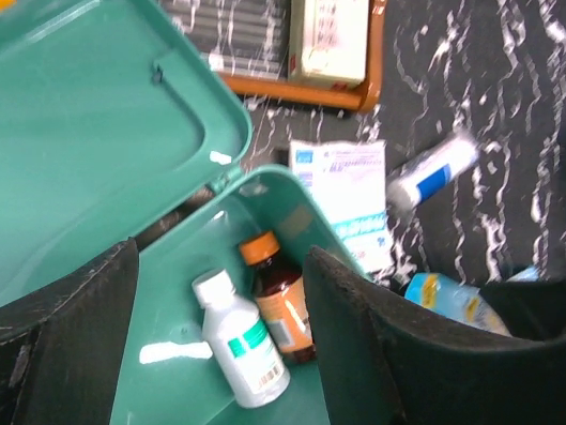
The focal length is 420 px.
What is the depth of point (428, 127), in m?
0.395
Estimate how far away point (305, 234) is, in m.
0.277
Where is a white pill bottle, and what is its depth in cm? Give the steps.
Position in the image: (234, 330)
Edges: (205, 273), (269, 401)
Size in pixels = sqrt((269 - 205)^2 + (401 - 273)^2) = 143 px
Real size: about 10.3 cm
Distance from the camera = focal length * real size / size in pixels = 420 * 10.3 / 143 = 30.3 cm
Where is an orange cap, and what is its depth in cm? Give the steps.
Position in the image: (256, 249)
Edges: (242, 256), (276, 239)
Size in pixels = sqrt((276 - 242)^2 + (256 - 239)^2) = 38 px
Real size: about 2.9 cm
Distance from the camera = focal length * real size / size in pixels = 420 * 2.9 / 38 = 32.1 cm
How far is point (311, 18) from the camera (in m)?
0.331
